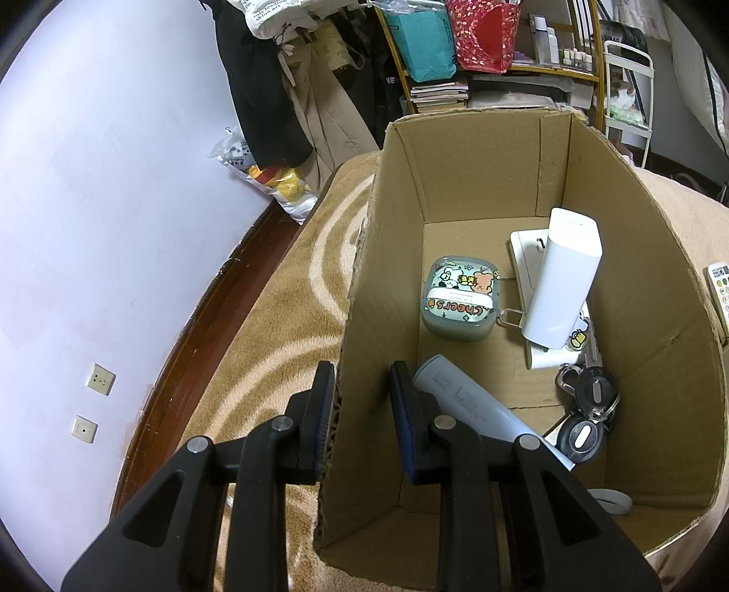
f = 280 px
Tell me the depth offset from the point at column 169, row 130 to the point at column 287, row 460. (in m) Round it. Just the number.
-0.56
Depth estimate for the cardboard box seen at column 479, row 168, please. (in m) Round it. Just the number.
0.19
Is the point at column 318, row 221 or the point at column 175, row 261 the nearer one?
point at column 318, row 221
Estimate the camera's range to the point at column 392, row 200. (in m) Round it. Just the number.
0.15
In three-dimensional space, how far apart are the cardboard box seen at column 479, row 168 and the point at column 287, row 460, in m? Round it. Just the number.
0.22
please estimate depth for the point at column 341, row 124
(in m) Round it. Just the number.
0.80
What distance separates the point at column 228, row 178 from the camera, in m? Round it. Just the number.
0.88
